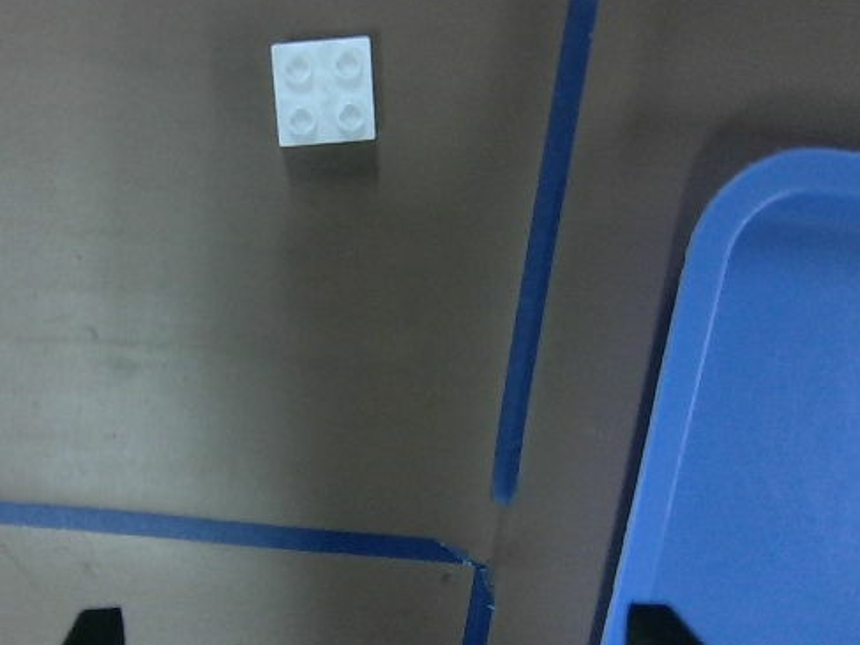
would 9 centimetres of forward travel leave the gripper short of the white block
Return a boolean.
True

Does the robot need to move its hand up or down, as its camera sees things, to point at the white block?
Up.

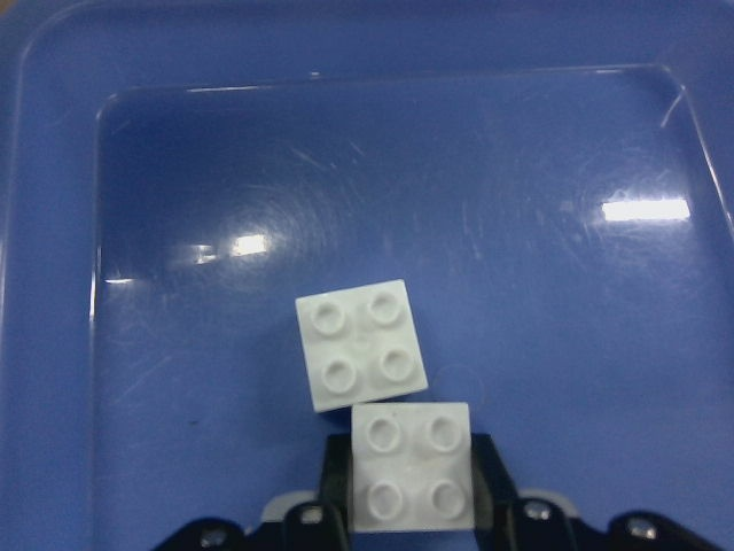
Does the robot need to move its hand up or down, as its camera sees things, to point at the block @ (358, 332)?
Up.

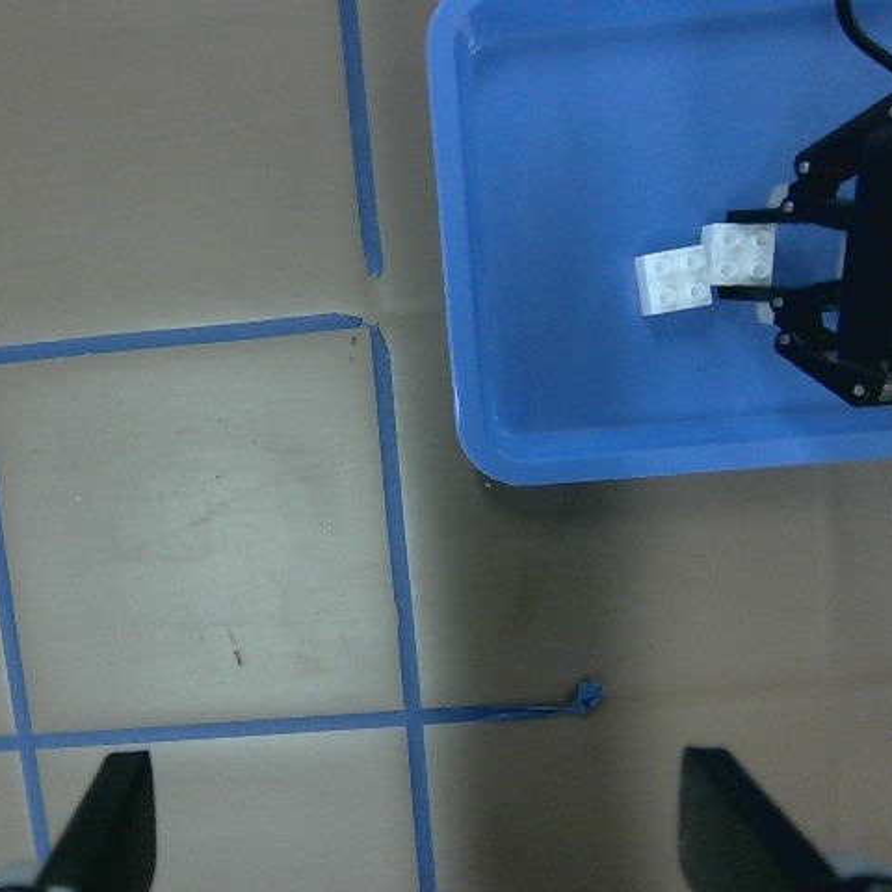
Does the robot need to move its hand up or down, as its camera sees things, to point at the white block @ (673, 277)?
Up.

